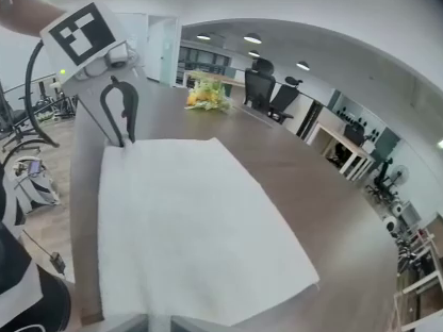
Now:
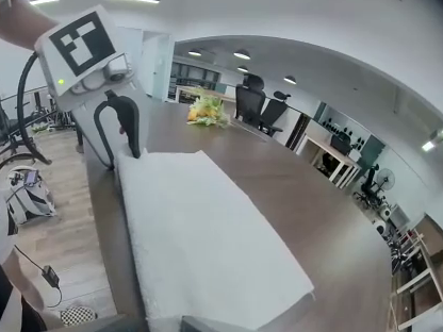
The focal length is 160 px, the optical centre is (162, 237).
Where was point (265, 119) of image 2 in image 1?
[276, 105]
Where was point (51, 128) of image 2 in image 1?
[56, 117]
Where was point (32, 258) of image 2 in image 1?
[40, 244]
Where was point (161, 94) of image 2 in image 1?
[168, 79]
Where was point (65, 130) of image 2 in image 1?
[70, 118]
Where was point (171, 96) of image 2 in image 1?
[179, 81]
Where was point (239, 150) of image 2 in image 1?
[239, 135]
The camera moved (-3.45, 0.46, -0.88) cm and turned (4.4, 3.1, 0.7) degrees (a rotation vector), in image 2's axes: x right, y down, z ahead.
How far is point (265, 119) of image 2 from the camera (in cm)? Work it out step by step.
In image 1: (276, 105)
Lens distortion: too large to triangulate
Depth by eye ≈ 186.7 cm
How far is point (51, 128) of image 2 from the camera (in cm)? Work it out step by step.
In image 1: (56, 117)
Lens distortion: too large to triangulate
Depth by eye ≈ 220.6 cm
